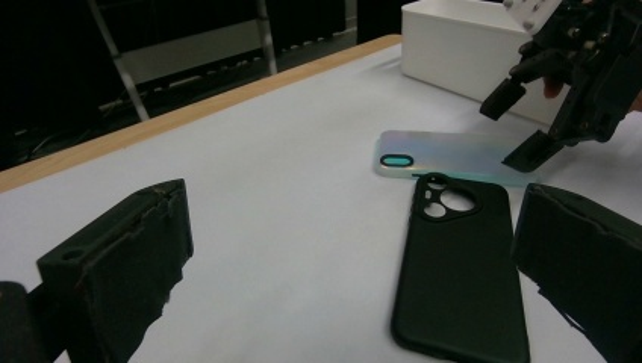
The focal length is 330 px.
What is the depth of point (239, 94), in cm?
54.6
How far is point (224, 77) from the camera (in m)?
2.172
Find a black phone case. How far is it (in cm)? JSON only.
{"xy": [458, 313], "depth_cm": 20.2}
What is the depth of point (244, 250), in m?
0.264
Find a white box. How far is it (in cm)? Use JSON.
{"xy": [464, 37], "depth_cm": 39.6}
